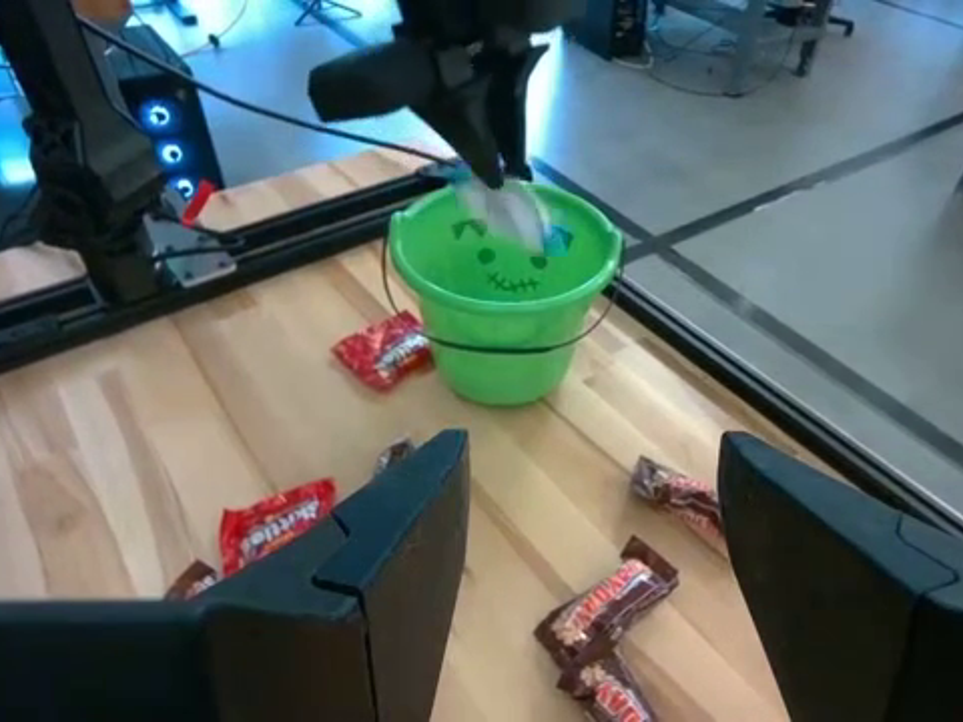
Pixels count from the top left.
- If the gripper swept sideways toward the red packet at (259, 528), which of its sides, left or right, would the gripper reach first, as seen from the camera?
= right
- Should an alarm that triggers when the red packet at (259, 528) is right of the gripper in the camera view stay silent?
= yes
